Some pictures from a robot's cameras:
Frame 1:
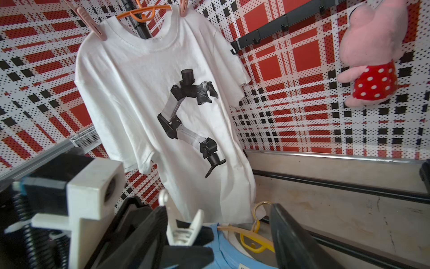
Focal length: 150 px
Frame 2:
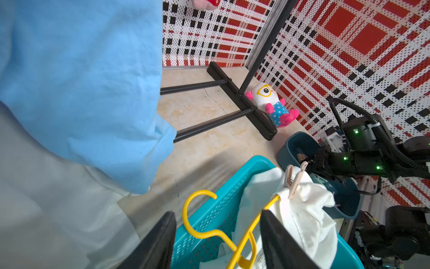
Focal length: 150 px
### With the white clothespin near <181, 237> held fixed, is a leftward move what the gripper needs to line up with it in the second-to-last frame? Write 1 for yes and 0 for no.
1

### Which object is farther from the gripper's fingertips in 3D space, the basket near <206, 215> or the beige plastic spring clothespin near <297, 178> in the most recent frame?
beige plastic spring clothespin

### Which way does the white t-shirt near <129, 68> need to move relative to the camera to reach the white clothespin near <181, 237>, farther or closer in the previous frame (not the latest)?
closer

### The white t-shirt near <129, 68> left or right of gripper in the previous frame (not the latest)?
left

